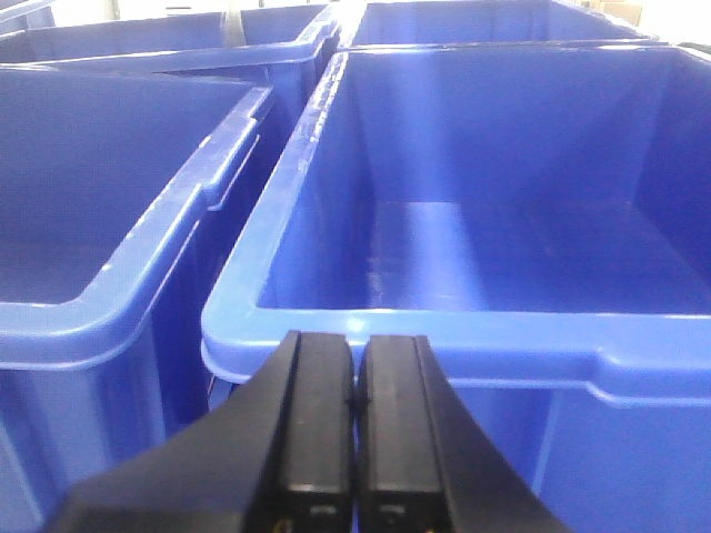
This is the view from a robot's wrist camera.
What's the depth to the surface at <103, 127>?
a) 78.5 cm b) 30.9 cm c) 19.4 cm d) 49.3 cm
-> d
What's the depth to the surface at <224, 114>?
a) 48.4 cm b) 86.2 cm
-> a
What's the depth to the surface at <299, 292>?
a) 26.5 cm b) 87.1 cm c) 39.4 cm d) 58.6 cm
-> a
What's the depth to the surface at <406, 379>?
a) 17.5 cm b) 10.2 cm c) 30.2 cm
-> b
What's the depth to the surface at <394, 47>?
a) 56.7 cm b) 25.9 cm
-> a
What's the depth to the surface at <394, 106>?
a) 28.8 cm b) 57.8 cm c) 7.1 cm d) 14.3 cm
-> b
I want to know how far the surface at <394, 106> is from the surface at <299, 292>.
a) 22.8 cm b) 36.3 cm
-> b
